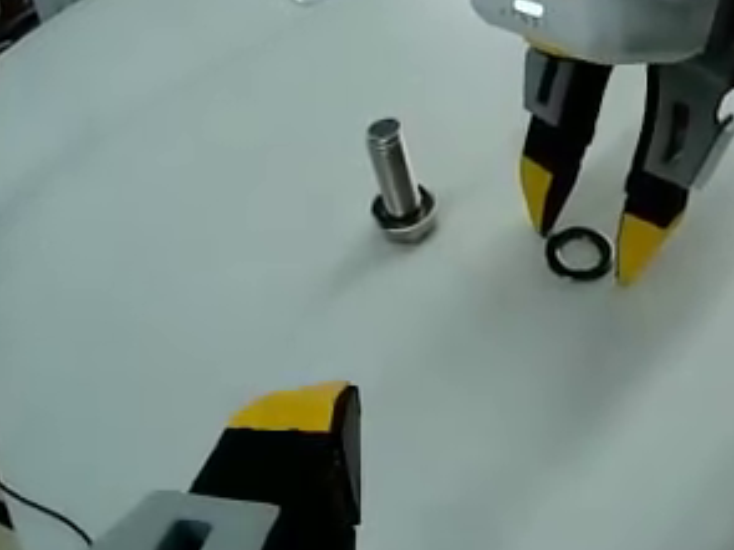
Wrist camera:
Distance of the bolt located at (399, 177) from the lens? (in cm) Format: JSON -> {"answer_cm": 25.8}
For this image, determine the depth of the washer located at (580, 252). (in cm) Format: JSON -> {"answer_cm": 25.3}
How far does the camera sit from the spot at (264, 165)? (in cm) Format: JSON -> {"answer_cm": 36.0}
Please compare the spot at (322, 312) and the spot at (660, 389) and say which is nearer to the camera. Format: JSON -> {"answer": "spot at (660, 389)"}
Could you estimate how far the spot at (546, 334) is from the camera? (in cm) Format: JSON -> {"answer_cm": 23.2}
How far off is the spot at (324, 404) from whoever took this picture? (in cm) Format: JSON -> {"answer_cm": 11.3}
How far is the spot at (227, 88) from me, looking through this camera? (in cm) Format: JSON -> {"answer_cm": 44.4}
